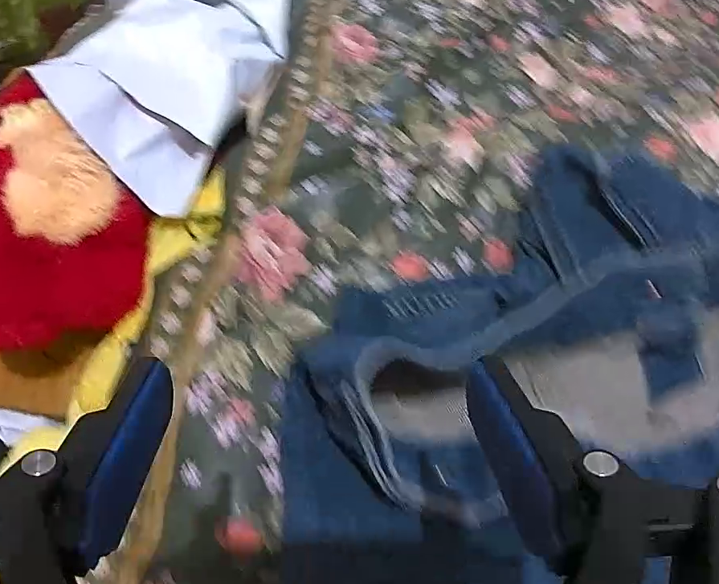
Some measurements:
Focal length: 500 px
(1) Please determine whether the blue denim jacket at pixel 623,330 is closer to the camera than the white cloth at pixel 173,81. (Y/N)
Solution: Y
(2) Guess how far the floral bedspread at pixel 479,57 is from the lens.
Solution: 42.9 centimeters
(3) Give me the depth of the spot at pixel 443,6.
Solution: 45.0 centimeters
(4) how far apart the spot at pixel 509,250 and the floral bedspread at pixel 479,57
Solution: 22.5 centimeters
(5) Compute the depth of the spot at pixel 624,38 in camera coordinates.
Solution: 46.3 centimeters
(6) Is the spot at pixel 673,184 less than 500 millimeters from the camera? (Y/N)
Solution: Y
